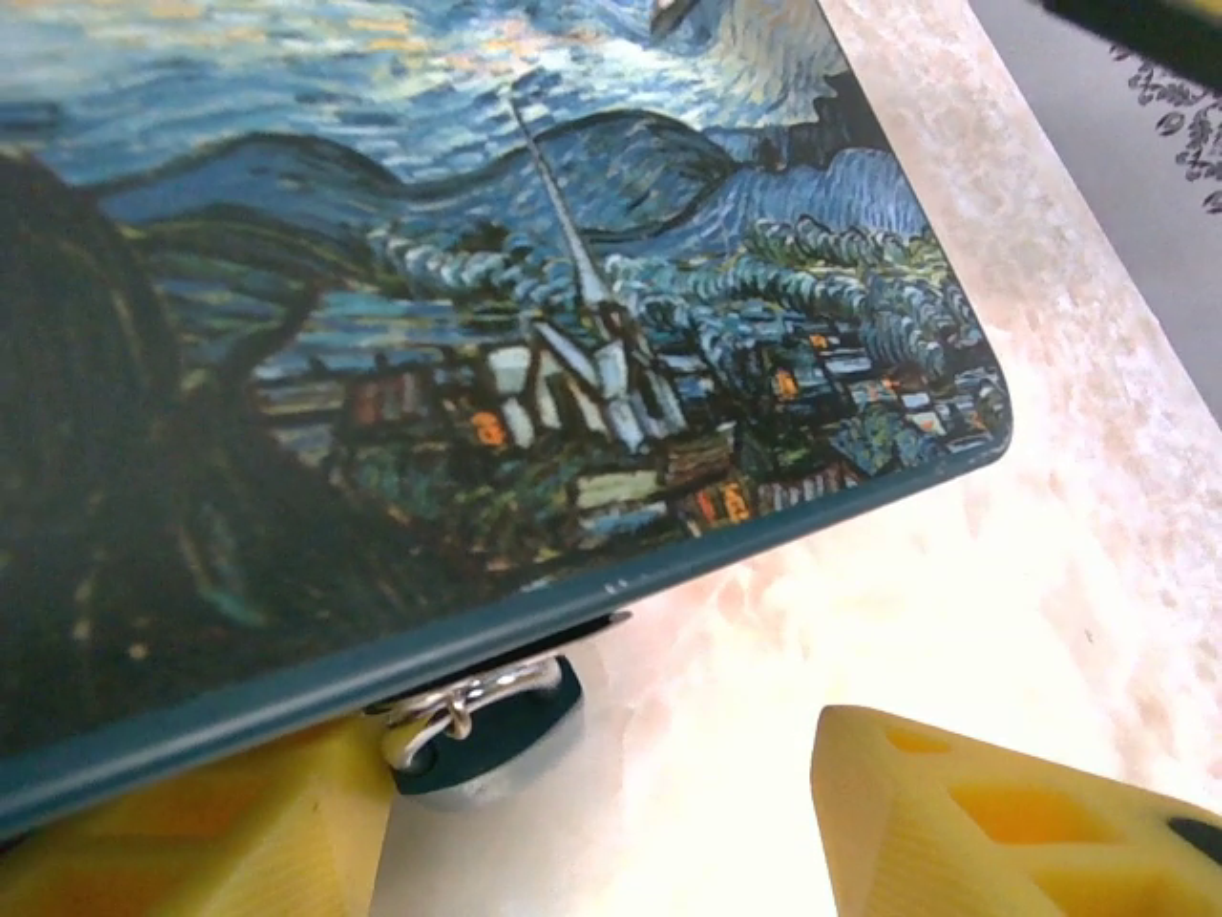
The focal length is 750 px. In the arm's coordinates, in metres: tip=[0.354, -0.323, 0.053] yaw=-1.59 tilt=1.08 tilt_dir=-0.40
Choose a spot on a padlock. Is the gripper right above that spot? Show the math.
Padlock: pixel (474, 709)
Spot straight below the gripper: (549, 751)
Gap right in the image ≈ -0.016 m
Gap up in the image ≈ 0.003 m
Image right, in the arm's axes = (cos(yaw), sin(yaw)) = (cos(-1.59), sin(-1.59)) = (-0.019, -1.000)
Image up, in the arm's axes = (-sin(yaw), cos(yaw)) = (1.000, -0.019)
Move = gap right * image right + gap up * image up = -0.016 * (-0.019, -1.000) + 0.003 * (1.000, -0.019) = (0.003, 0.016) m
Goal = tip + move = (0.354, -0.323) + (0.003, 0.016) = (0.357, -0.307) m
Distance to move = sqrt(0.003^2 + 0.016^2) = 0.016 m
Lined up (within 0.02 m)? 0.016 < 0.02, so yes
